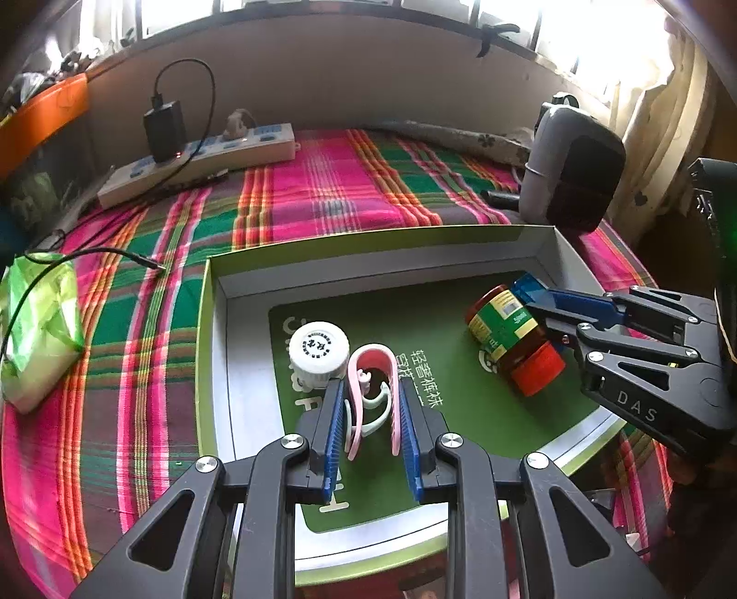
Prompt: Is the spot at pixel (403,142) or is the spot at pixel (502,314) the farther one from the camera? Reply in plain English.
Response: I'd go with the spot at pixel (403,142).

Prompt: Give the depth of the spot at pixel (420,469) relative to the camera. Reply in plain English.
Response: It's 2.7in away.

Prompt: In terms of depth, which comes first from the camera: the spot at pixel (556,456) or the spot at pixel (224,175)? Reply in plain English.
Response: That's the spot at pixel (556,456).

